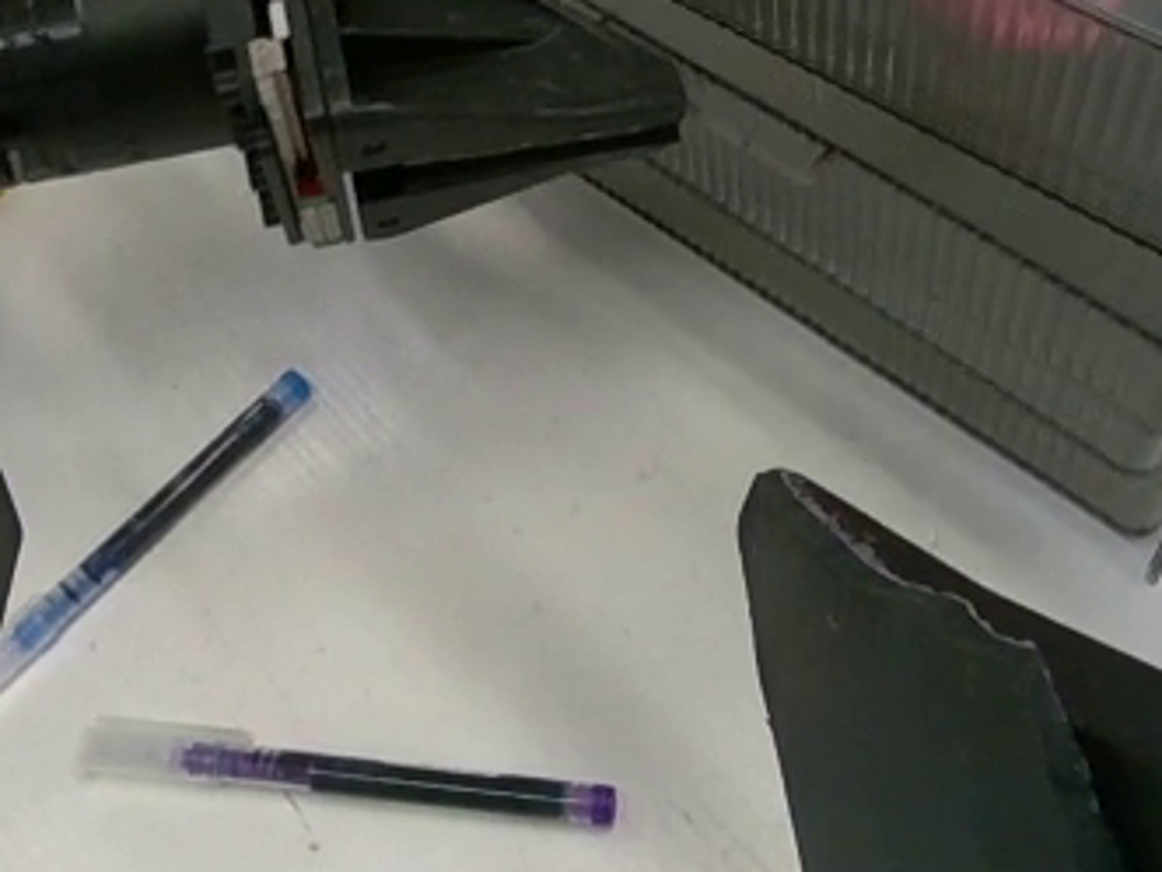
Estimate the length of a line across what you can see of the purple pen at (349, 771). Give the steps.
Real size ≈ 14.3 cm
Edge pixels: (86, 743), (618, 801)
Size in pixels = √((618 - 86)² + (801 - 743)²) = 535 px
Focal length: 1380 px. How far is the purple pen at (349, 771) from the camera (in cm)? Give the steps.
Distance from the camera = focal length · real size / size in pixels = 1380 · 14.3 / 535 = 36.9 cm
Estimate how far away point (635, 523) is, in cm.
37.4
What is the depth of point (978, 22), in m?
0.264
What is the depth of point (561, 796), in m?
0.333
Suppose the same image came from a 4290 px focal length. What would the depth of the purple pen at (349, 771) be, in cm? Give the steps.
Distance from the camera = focal length · real size / size in pixels = 4290 · 14.3 / 535 = 114.7 cm
